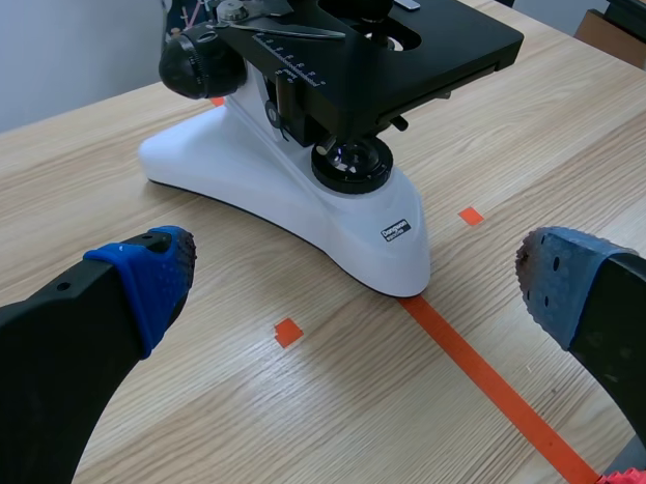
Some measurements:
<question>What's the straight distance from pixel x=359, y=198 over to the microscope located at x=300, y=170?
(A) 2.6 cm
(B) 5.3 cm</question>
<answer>(B) 5.3 cm</answer>
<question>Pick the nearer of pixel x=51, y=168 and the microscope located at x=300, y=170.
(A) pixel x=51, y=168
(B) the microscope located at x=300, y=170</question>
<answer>(B) the microscope located at x=300, y=170</answer>
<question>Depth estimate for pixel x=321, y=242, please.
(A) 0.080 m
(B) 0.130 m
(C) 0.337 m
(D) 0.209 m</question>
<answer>(C) 0.337 m</answer>
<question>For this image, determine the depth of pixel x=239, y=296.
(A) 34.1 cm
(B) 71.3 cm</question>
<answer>(A) 34.1 cm</answer>
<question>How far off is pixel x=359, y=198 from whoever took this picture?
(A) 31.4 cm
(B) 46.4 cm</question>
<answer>(A) 31.4 cm</answer>
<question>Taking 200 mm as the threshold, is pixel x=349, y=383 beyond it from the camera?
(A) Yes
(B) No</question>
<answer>(A) Yes</answer>
